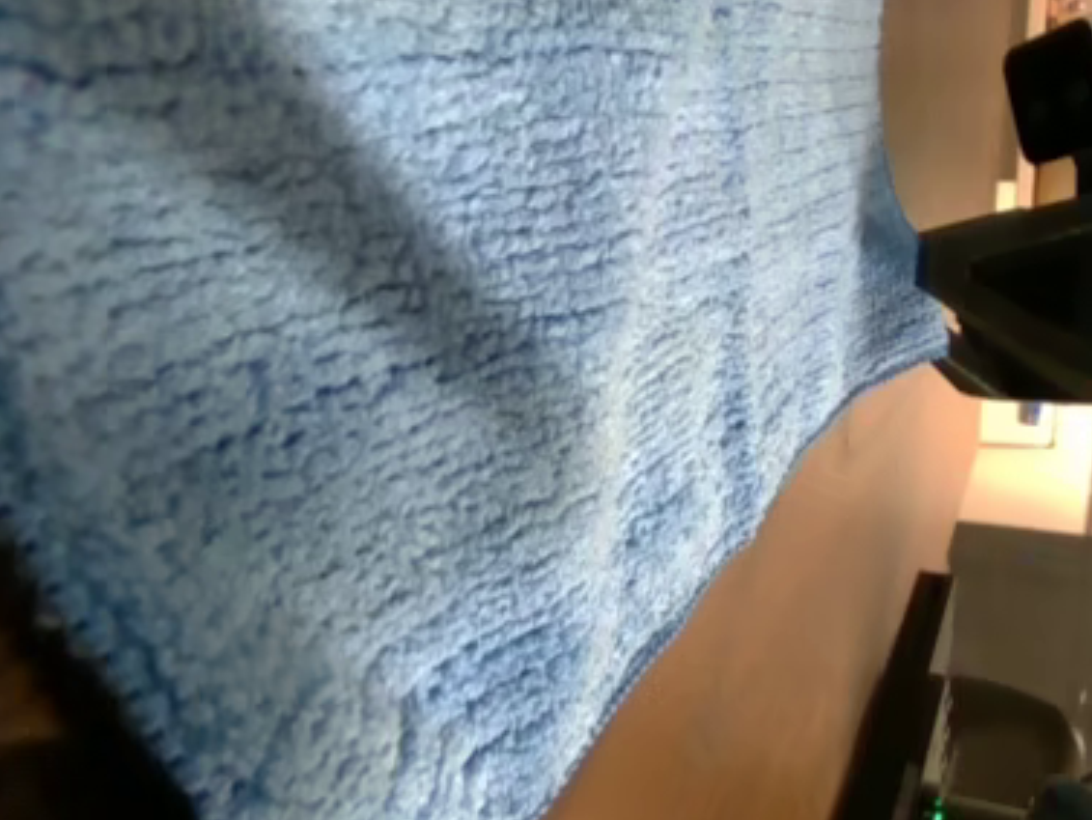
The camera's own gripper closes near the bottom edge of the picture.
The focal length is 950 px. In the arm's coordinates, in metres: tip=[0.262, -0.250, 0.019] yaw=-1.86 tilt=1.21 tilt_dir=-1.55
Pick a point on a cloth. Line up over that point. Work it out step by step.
Cloth: pixel (389, 256)
Going straight down, the gripper lands at: (421, 766)
Gap right in the image ≈ -0.002 m
Gap up in the image ≈ 0.056 m
Image right, in the arm's axes = (cos(yaw), sin(yaw)) = (cos(-1.86), sin(-1.86)) = (-0.285, -0.958)
Image up, in the arm's axes = (-sin(yaw), cos(yaw)) = (0.958, -0.285)
Move = gap right × image right + gap up × image up = -0.002 × (-0.285, -0.958) + 0.056 × (0.958, -0.285) = (0.054, -0.014) m
Target = tip + move = (0.262, -0.250) + (0.054, -0.014) = (0.316, -0.264) m
Distance to move = √(0.054² + (-0.014)²) = 0.056 m
Lined up to begin with (within 0.02 m)? 0.056 ≥ 0.02, so no
